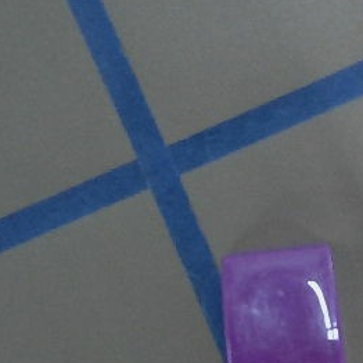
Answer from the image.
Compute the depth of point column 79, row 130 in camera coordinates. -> 8.2 in
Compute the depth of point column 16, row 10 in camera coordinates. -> 8.4 in
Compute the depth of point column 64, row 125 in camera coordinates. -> 8.2 in
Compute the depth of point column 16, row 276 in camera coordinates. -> 8.3 in
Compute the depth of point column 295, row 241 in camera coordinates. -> 7.6 in
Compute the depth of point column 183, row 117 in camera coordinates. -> 7.9 in
